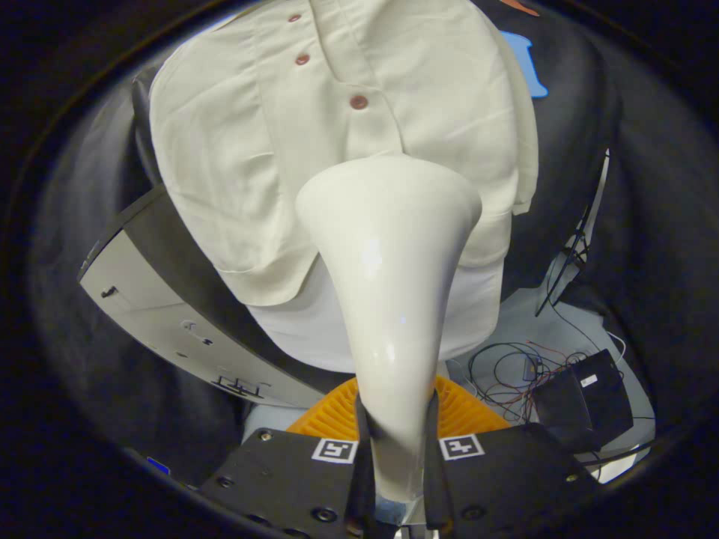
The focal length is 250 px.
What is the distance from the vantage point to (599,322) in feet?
2.876

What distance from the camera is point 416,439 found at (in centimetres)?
8.7

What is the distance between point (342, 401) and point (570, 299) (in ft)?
4.488

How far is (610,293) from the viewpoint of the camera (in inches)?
24.78

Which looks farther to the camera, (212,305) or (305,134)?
(212,305)

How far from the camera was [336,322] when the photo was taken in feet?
1.042

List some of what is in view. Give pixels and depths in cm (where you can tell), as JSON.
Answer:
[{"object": "grey-and-black panel", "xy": [169, 322]}, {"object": "cream shirt", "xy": [252, 150], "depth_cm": 20.0}, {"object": "black box", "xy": [582, 400]}]

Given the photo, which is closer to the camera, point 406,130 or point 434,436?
point 434,436

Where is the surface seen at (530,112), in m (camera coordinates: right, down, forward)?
(0.185, -0.218, 0.173)

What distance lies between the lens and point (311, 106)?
0.554ft

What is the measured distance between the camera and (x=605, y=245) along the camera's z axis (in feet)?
1.918

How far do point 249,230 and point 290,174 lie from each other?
85 millimetres

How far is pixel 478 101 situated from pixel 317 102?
5.92 inches

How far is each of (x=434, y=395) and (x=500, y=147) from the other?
262 millimetres

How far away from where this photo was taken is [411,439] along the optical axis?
88mm

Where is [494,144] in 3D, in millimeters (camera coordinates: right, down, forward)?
(131, -152, 193)

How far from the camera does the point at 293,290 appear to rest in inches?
10.94

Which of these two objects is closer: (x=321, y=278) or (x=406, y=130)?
(x=406, y=130)
